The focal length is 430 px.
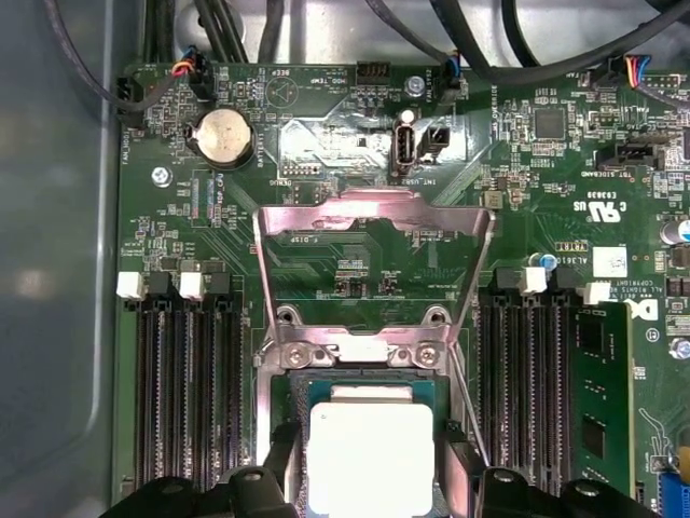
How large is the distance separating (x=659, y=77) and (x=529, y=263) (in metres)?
0.090

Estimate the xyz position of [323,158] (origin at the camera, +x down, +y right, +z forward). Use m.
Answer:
(-0.039, -0.007, 0.160)

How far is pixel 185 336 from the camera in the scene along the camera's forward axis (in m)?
0.153

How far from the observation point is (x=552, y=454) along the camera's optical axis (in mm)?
153

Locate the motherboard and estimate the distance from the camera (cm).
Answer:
(355, 282), 15.9 cm

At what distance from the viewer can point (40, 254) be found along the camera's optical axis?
12.0 centimetres

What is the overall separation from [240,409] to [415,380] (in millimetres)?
64

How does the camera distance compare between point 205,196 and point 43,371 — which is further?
point 205,196

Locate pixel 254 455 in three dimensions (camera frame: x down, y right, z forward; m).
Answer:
(0.070, -0.032, 0.154)

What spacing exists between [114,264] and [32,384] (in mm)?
51

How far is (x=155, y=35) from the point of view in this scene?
17.6 centimetres

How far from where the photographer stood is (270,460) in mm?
118

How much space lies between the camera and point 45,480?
0.123 metres

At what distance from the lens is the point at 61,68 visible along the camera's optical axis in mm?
129

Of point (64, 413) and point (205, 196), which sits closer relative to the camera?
point (64, 413)

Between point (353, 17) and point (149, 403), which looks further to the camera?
point (353, 17)

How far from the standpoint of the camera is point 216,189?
15.9 centimetres

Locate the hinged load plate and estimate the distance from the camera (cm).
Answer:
(371, 221), 16.1 cm

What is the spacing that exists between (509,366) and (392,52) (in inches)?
5.22
